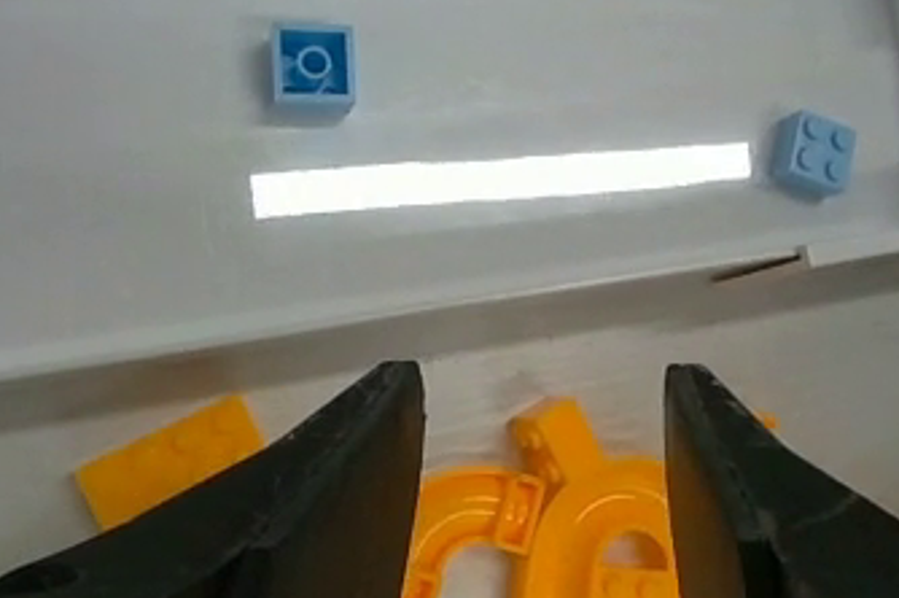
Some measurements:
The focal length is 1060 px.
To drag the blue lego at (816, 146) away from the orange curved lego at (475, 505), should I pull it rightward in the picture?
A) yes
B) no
A)

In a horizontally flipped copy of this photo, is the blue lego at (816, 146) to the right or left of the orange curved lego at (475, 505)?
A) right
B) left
B)

